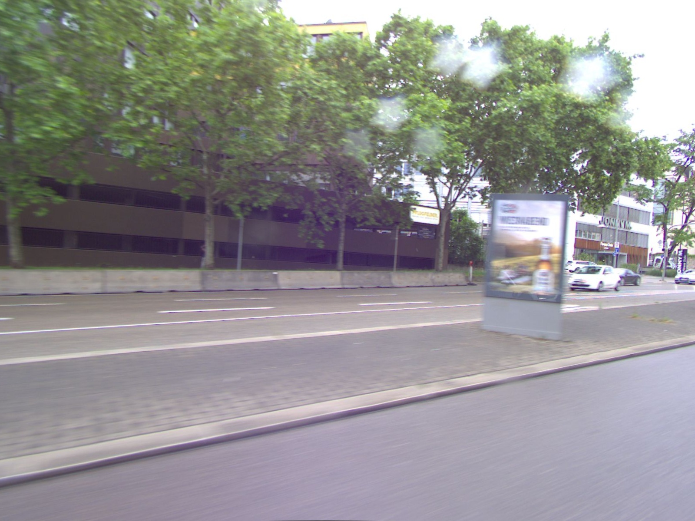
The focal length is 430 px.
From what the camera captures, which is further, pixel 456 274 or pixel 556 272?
pixel 456 274

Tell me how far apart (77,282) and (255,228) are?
1464 cm

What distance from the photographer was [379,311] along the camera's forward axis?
421 inches

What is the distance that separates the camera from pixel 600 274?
83.2 ft

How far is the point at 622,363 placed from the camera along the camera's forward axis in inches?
274

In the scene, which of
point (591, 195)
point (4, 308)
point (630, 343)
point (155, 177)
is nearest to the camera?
point (630, 343)

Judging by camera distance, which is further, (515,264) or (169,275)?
(169,275)

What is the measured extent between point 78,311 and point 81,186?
22403mm

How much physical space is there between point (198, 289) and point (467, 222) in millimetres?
29285

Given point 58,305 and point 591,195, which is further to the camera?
point 591,195

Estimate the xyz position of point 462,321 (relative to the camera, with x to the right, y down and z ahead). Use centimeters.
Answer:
(232, 118, 878)

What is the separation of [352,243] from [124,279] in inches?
771

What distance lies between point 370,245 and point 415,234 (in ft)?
15.4

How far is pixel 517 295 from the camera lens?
8.40m

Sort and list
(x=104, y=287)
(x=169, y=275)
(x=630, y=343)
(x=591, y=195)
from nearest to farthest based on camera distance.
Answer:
(x=630, y=343) → (x=104, y=287) → (x=169, y=275) → (x=591, y=195)

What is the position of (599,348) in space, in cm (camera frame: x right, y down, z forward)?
(420, 143, 739)

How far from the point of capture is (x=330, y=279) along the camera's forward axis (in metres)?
20.9

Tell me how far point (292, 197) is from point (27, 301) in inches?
596

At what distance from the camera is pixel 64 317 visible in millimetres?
8325

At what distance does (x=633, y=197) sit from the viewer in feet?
187

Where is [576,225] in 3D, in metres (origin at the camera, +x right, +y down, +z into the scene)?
(29.95, -4.41, 57.79)

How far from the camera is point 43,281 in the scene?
13936 mm

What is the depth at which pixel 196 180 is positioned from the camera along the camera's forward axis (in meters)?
21.9
